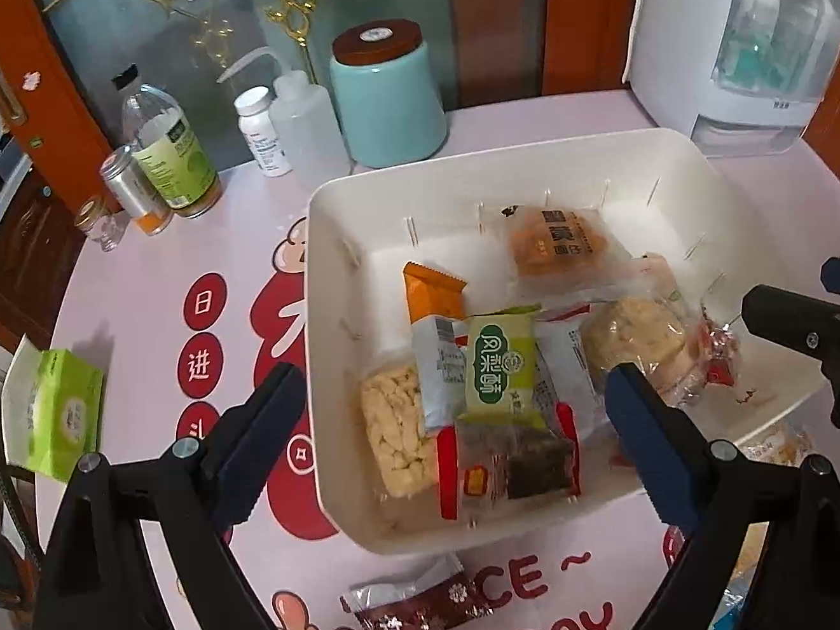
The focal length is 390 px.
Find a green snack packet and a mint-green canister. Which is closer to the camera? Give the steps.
Green snack packet: at (501, 341), depth: about 21.7 cm
Mint-green canister: at (391, 114), depth: about 34.7 cm
Depths: 21.7 < 34.7
Closer: green snack packet
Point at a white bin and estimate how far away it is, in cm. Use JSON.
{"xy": [660, 194], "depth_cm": 33.1}
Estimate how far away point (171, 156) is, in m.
0.322
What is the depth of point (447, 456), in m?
0.184
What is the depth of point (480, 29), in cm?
42.6
